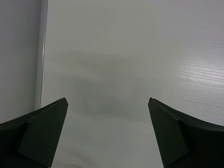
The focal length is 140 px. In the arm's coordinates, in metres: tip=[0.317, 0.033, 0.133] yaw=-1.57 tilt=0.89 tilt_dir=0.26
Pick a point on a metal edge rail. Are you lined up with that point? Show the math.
Metal edge rail: at (39, 52)
Going straight down, the gripper lands at: (129, 92)
Offset right in the picture ≈ -0.238 m
Offset up in the picture ≈ 0.096 m
Picture right, in the arm's axes = (cos(yaw), sin(yaw)) = (cos(-1.57), sin(-1.57)) = (0.001, -1.000)
Picture up, in the arm's axes = (-sin(yaw), cos(yaw)) = (1.000, 0.001)
Move = offset right · picture right + offset up · picture up = -0.238 · (0.001, -1.000) + 0.096 · (1.000, 0.001) = (0.096, 0.238) m
Target = tip + move = (0.317, 0.033) + (0.096, 0.238) = (0.413, 0.271) m
Length of the move = √(0.096² + 0.238²) = 0.257 m
Lined up (within 0.02 m)? 0.257 ≥ 0.02, so no
